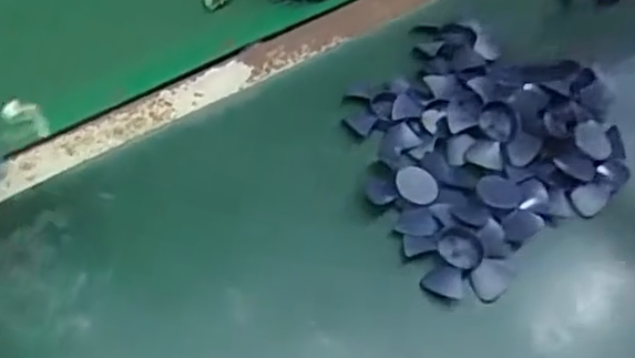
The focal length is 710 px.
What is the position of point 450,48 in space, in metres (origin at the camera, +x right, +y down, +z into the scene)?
(0.108, -0.109, 0.606)

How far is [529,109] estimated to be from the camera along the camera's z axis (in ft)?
1.887

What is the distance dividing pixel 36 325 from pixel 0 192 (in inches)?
4.14

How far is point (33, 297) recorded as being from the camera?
43.5cm

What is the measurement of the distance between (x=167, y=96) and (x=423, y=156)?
7.85 inches

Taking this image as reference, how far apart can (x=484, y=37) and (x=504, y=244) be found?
209 mm

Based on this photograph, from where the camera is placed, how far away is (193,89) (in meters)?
0.555

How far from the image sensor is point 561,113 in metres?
0.578

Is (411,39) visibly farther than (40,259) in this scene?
Yes

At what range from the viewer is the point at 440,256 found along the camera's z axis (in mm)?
489

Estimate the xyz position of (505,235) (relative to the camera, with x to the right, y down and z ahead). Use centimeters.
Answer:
(12.6, 3.8, 50.7)

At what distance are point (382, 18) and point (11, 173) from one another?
34.0 cm

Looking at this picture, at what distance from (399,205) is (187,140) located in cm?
15.6

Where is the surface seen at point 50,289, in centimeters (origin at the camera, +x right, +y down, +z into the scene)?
(-16.9, 7.0, 43.8)

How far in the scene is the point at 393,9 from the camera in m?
0.640

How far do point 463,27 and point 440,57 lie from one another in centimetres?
4.6

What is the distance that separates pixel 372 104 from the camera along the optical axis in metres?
0.560

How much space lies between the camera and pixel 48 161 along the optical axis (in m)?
0.491

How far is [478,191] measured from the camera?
0.523 m
